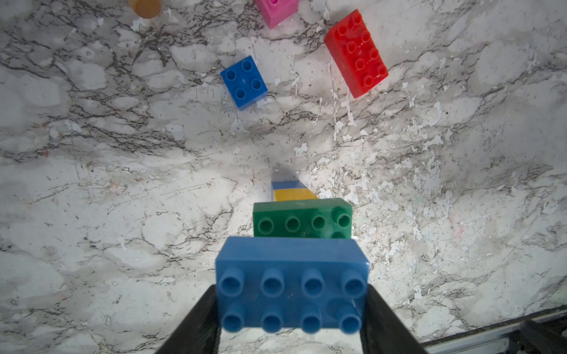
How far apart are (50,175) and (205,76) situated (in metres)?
0.171

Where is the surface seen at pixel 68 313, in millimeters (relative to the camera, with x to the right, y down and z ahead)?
(-231, 132, 211)

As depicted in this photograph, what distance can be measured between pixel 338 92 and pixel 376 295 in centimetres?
19.0

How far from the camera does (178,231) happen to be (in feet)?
0.695

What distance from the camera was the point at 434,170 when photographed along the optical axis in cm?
24.0

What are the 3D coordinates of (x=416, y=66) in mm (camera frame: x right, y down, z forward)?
(143, -117, 217)

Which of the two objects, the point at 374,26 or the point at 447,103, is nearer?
the point at 374,26

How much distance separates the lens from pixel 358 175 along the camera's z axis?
0.749ft

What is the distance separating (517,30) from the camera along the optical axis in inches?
8.90

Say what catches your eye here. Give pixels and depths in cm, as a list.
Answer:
- green brick (302, 219): 11.3 cm
- light-blue brick (291, 273): 7.0 cm
- red brick (356, 53): 18.7 cm

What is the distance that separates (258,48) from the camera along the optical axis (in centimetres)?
19.4

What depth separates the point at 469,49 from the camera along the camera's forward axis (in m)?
0.222

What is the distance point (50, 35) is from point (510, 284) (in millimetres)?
599

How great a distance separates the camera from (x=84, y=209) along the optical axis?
0.196 meters

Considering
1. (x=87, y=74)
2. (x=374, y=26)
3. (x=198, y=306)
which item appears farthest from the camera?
(x=374, y=26)

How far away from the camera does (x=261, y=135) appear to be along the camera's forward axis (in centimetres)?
20.7

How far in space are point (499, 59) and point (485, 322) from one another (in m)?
0.338

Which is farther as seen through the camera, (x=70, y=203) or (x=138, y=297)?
(x=138, y=297)
